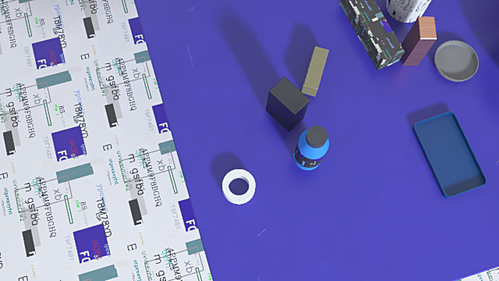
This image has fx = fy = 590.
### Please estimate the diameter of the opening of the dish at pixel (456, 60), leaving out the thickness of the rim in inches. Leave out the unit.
3

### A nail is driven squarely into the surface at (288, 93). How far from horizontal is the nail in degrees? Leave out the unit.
90

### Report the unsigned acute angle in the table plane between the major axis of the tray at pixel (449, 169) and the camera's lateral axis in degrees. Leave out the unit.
70

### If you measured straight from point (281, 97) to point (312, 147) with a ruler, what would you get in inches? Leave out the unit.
4

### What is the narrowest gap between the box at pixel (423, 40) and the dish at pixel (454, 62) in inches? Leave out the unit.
1

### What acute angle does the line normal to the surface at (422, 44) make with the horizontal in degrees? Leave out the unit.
0

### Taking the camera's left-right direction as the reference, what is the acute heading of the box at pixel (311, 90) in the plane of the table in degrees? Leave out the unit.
73

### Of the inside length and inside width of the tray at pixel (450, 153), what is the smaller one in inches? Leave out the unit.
3

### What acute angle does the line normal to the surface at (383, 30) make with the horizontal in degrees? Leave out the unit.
90

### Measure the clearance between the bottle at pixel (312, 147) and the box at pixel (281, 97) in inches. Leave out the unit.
1

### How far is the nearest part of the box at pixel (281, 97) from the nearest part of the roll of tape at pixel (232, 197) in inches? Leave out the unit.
4

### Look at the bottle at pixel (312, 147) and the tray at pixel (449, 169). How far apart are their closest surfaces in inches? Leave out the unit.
6

